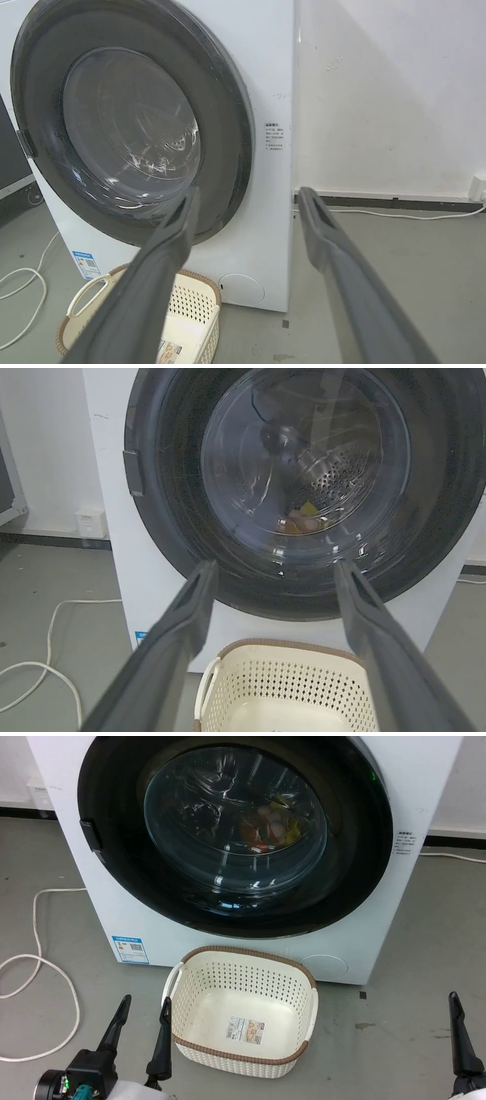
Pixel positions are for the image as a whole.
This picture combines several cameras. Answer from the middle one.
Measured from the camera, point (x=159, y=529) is forty-seven centimetres away.
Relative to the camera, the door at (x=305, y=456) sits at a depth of forty-five centimetres.
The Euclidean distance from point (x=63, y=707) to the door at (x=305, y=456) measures sixty-eight centimetres.
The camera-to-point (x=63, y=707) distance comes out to sixty-three centimetres.
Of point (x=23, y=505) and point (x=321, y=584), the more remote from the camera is point (x=23, y=505).
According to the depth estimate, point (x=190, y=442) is forty-three centimetres from the camera.
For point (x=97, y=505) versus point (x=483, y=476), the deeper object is point (x=97, y=505).
